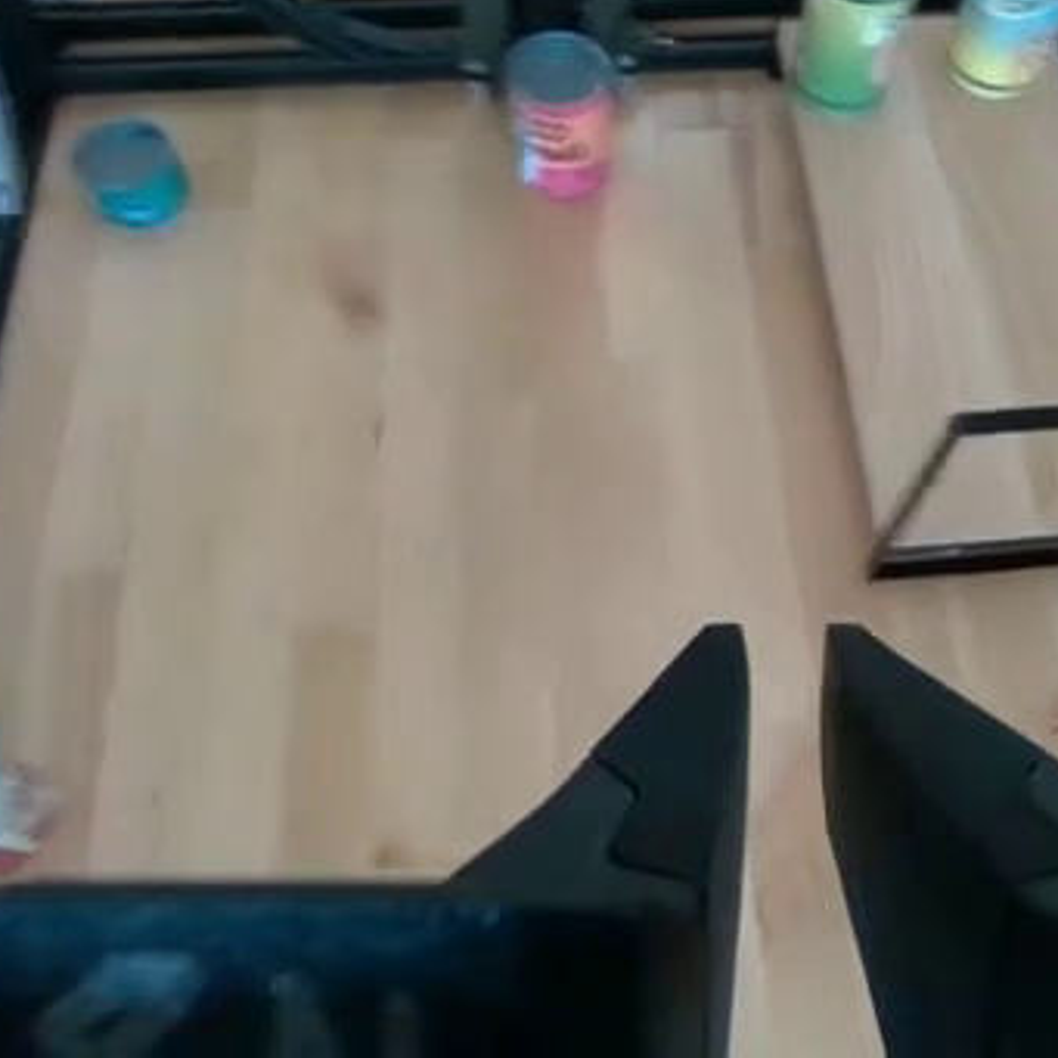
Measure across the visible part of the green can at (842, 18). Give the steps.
True span ≈ 6.1 cm
Opposite edges: (804, 6), (899, 37)
Span in pixels = √((899 - 804)² + (37 - 6)²) = 100 px
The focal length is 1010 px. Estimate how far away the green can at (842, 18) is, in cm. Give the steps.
Distance from the camera = focal length × true span / span in pixels = 1010 × 6.1 / 100 = 61.6 cm
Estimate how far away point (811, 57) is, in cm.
64.2
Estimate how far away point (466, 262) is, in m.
0.67
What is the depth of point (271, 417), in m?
0.61
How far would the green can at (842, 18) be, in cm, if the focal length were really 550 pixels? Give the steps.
Distance from the camera = focal length × true span / span in pixels = 550 × 6.1 / 100 = 33.5 cm
